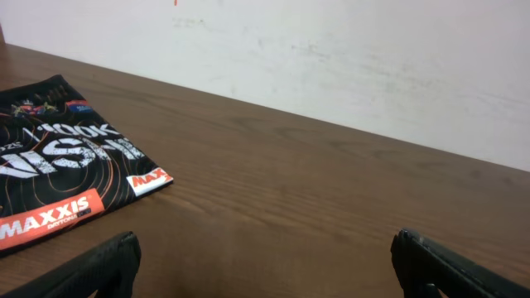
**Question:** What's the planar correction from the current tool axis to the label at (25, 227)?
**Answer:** Go 8 inches left and 4 inches down.

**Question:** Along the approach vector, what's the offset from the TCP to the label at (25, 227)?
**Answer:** 4 inches forward.

